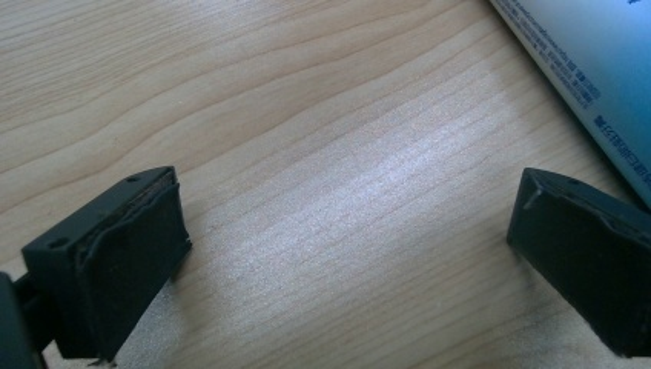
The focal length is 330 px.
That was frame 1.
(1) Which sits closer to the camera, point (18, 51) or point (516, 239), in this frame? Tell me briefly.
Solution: Looks like point (516, 239).
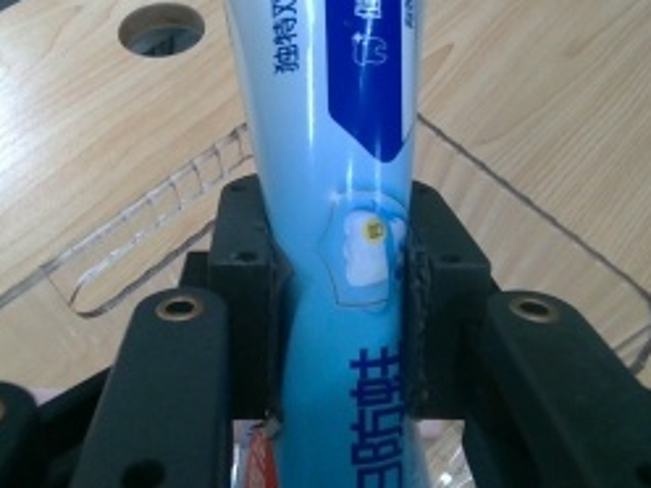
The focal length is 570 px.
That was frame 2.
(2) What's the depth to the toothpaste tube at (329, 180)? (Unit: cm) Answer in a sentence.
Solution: It's about 8.5 centimetres away.
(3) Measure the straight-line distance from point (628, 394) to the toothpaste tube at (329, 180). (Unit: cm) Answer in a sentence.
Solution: It comes to 4.7 centimetres.
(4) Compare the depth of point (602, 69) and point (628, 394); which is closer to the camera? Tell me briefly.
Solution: point (628, 394)
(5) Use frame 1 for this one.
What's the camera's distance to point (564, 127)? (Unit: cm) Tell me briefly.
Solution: 11.6 centimetres from the camera.
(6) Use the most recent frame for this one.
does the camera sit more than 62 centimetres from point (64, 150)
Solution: no
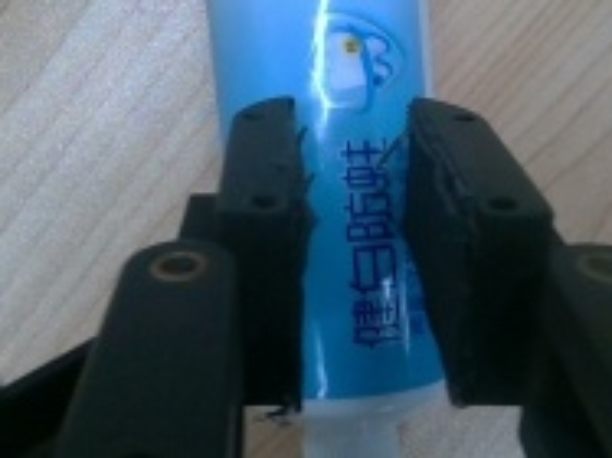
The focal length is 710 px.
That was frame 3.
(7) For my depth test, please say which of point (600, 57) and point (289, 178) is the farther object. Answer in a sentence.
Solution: It's point (600, 57).
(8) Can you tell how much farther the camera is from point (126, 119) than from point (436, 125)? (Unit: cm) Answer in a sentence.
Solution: Point (126, 119) sits 5.0 centimetres further back.
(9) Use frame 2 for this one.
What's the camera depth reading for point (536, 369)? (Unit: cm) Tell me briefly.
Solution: 6.7 centimetres from the camera.
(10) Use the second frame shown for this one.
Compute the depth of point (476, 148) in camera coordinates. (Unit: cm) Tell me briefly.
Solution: Around 28.0 centimetres.
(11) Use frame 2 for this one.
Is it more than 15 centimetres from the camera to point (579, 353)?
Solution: no
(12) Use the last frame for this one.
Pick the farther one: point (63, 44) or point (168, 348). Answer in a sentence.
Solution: It would be point (63, 44).
